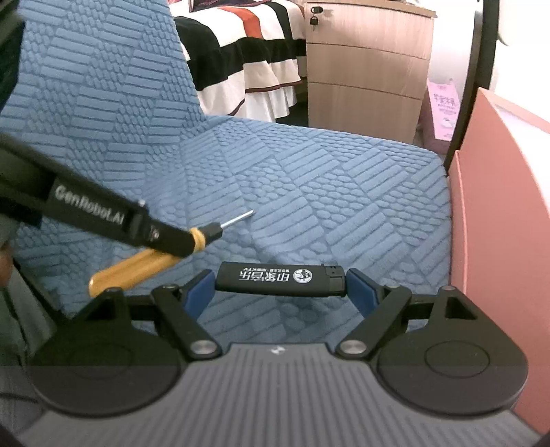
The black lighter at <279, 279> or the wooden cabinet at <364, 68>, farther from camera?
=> wooden cabinet
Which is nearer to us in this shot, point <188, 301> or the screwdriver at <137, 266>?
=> point <188, 301>
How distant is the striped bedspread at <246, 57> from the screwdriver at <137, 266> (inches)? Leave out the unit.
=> 22.5
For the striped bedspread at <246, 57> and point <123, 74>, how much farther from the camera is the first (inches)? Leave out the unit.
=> 11.3
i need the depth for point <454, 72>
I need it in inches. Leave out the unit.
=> 33.9
